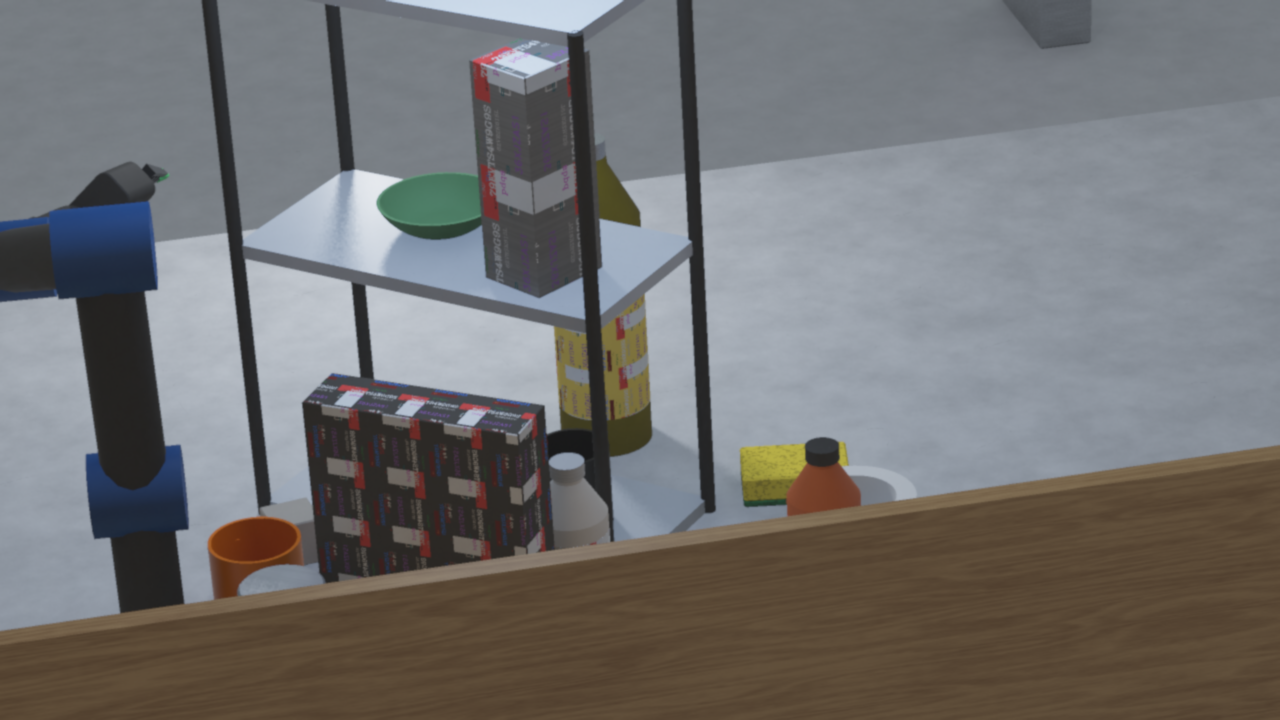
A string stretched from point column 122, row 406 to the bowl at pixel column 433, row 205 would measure 0.4 m.
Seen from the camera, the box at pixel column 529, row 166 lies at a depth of 3.2 m.
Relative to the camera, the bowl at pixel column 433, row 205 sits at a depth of 3.4 m.
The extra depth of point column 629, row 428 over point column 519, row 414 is 0.5 m.
